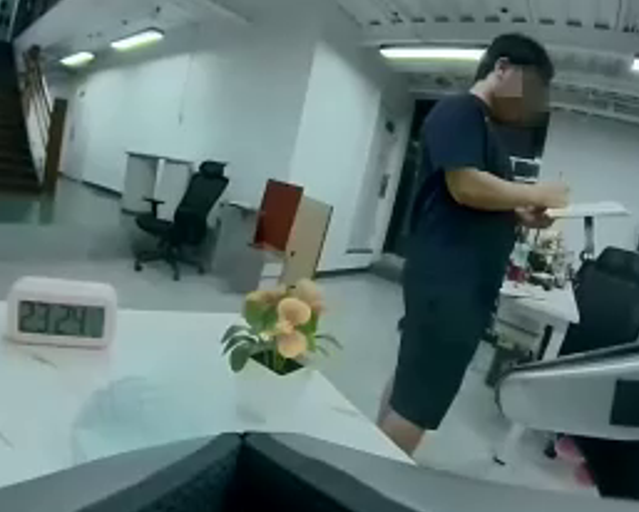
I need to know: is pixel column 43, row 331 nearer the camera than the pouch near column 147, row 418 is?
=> No
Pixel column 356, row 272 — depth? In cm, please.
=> Approximately 511 cm.
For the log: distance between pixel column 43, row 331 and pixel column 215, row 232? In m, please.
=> 3.10 m
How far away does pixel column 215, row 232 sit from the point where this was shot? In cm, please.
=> Roughly 338 cm.
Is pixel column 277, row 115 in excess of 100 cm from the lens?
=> Yes
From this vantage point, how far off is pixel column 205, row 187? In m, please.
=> Approximately 3.31 m.
